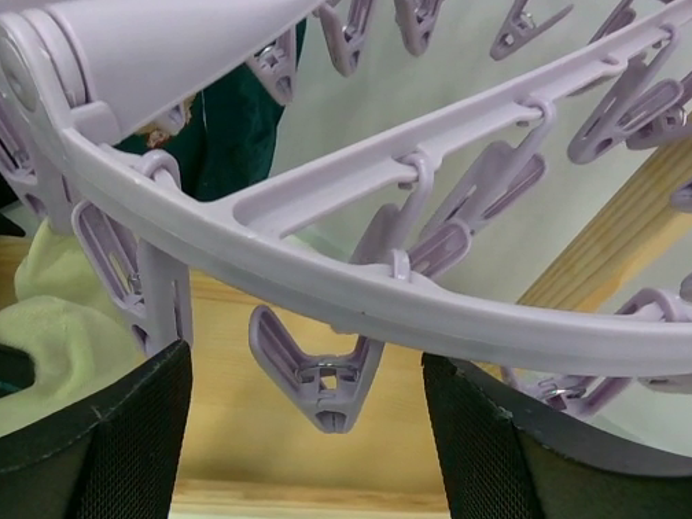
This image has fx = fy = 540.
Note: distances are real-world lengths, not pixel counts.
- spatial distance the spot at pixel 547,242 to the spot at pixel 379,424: 25 cm
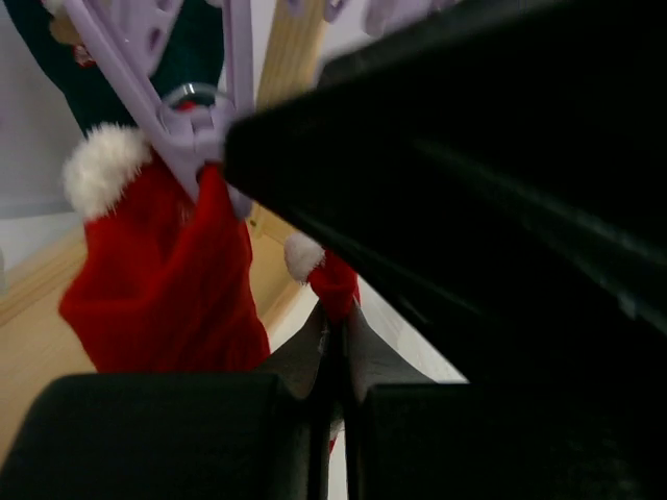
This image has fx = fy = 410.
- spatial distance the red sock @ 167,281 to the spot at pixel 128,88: 4 cm
